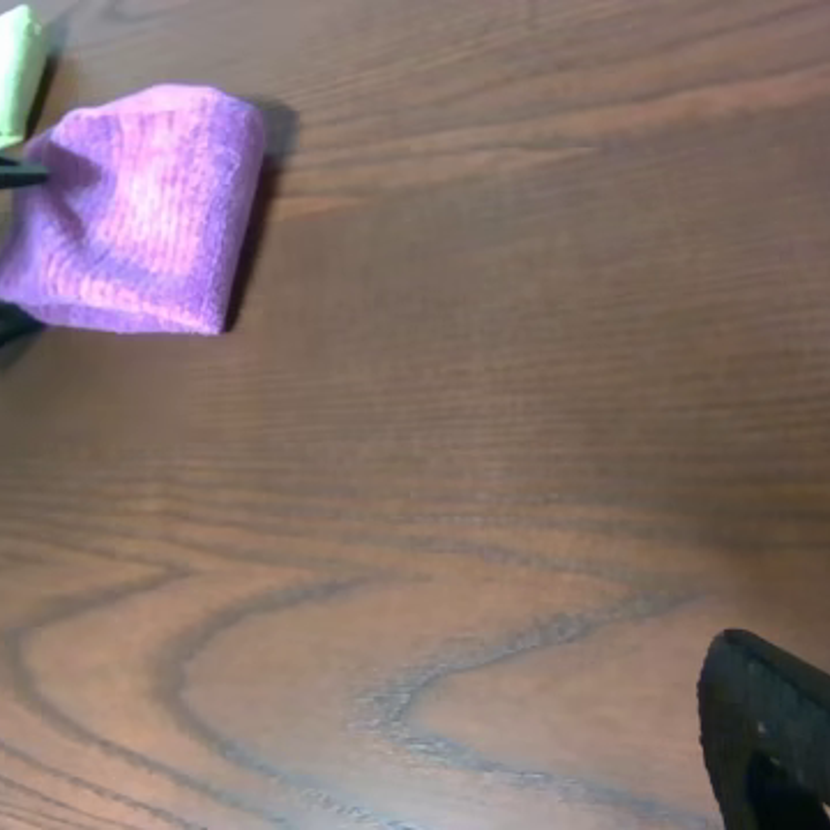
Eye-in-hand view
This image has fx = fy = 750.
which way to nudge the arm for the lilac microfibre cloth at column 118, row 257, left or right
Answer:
left
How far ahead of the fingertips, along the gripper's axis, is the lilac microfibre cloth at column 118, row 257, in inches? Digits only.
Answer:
11.6
